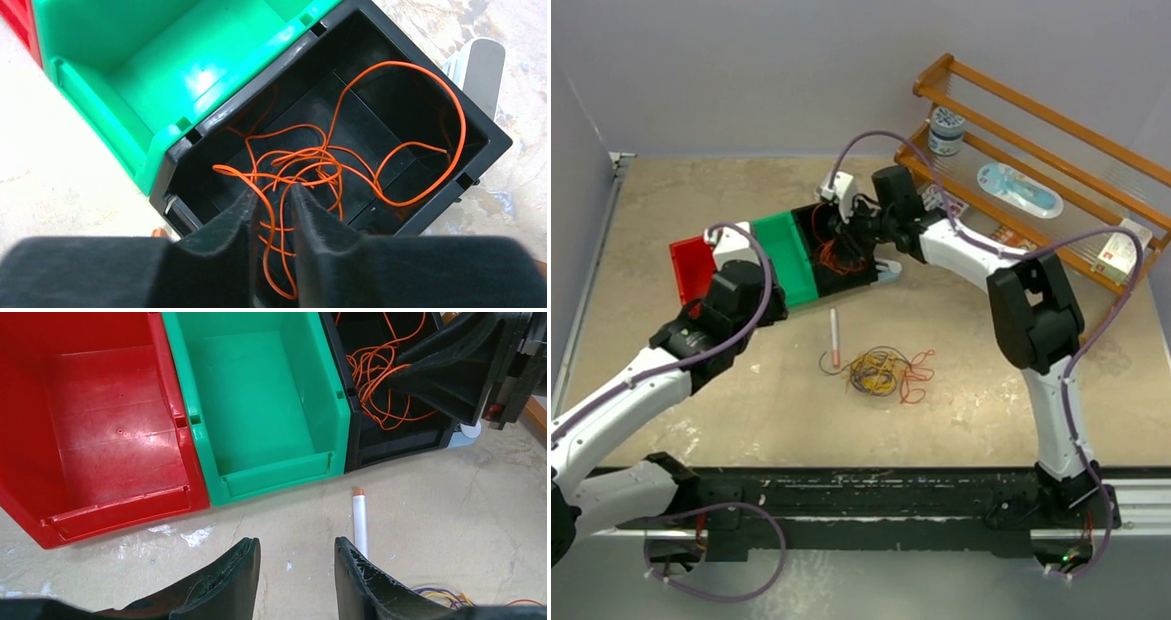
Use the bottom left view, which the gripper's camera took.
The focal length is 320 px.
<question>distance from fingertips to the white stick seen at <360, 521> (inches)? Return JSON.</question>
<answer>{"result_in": 6.9}</answer>
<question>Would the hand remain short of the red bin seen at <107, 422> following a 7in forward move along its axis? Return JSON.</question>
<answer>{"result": false}</answer>
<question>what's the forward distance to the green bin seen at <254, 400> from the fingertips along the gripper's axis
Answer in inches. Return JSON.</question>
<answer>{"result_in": 7.7}</answer>
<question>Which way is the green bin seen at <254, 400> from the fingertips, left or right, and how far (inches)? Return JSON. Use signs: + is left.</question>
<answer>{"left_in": 2.0}</answer>
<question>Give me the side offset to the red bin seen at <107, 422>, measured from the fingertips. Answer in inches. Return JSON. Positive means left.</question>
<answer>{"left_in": 6.8}</answer>
